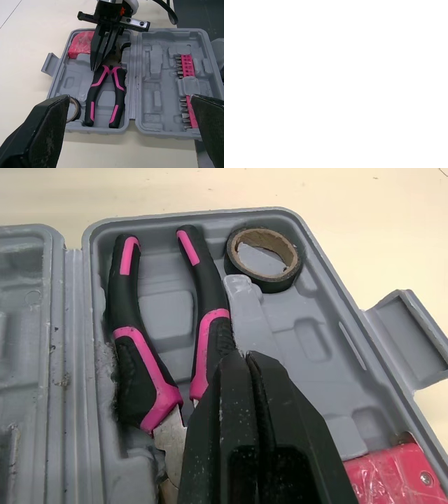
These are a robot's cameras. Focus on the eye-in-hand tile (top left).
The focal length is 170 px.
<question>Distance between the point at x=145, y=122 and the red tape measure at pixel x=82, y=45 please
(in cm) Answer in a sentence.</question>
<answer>Measured point to point, the point at x=145, y=122 and the red tape measure at pixel x=82, y=45 are 17.1 cm apart.</answer>
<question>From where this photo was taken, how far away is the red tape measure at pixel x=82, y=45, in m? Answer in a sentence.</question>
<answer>The red tape measure at pixel x=82, y=45 sits 0.306 m from the camera.</answer>
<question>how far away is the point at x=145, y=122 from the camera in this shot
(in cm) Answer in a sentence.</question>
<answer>The camera sees the point at x=145, y=122 at a depth of 22.4 cm.</answer>
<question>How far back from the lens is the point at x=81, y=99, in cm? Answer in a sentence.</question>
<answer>The point at x=81, y=99 lies at roughly 25.3 cm from the camera.</answer>
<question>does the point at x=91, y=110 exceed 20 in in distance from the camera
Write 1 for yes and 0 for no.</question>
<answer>0</answer>
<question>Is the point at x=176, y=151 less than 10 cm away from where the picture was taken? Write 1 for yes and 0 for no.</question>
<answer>0</answer>
